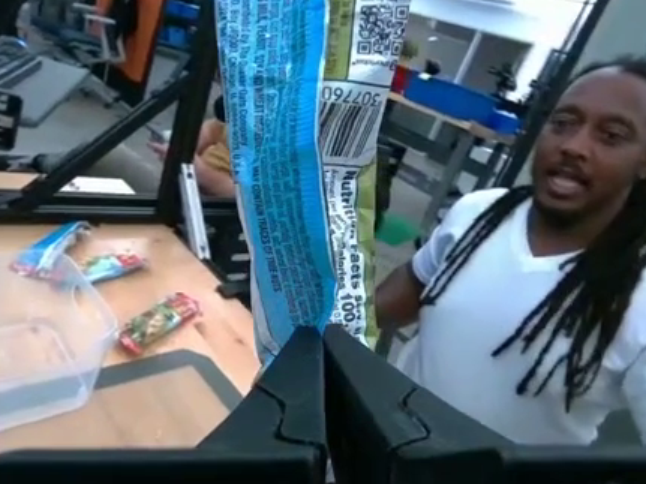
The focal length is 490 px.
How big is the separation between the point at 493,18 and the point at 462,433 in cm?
454.1

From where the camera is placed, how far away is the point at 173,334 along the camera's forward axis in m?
0.520

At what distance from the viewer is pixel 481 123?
313.1 cm

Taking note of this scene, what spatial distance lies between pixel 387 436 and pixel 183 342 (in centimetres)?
49.0

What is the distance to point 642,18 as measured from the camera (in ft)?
5.202

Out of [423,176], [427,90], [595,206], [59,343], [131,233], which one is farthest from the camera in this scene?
[423,176]

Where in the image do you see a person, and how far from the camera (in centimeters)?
(565,304), 59.5 centimeters

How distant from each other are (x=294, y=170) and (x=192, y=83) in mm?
635

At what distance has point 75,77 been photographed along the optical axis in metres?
1.142

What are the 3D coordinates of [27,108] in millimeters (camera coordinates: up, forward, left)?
(242, 824, 533)

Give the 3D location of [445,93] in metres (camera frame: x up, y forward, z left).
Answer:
(0.955, 3.253, -0.777)

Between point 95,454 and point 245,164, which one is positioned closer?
point 95,454

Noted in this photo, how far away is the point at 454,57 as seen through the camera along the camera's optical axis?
4082 mm

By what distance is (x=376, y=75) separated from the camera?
109mm

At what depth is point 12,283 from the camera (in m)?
0.441

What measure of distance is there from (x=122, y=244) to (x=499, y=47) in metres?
3.994

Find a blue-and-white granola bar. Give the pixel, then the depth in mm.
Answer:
(288,146), 100 mm

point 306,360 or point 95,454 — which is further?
point 306,360

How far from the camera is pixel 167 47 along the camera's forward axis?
4237 millimetres
